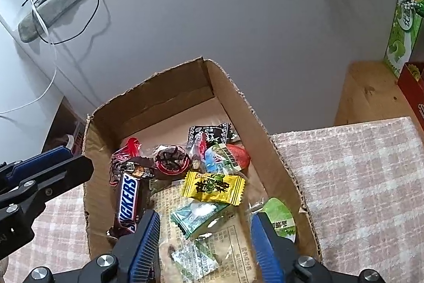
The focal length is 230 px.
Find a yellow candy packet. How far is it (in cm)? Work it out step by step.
Location: (214, 187)
Edges: (183, 183), (243, 191)
Apparent size = sqrt((243 - 183)^2 + (191 - 183)^2) = 61 px
Actual size: about 4.7 cm
Distance = focal length * actual size / apparent size = 230 * 4.7 / 61 = 17.7 cm
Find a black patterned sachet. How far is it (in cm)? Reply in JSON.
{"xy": [211, 132], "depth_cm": 25.0}
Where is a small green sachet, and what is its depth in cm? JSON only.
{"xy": [198, 215], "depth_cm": 17.1}
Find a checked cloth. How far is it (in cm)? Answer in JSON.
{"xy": [370, 191], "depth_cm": 18.7}
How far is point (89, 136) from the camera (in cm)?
24.7
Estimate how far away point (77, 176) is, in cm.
13.6
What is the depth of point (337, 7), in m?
0.429
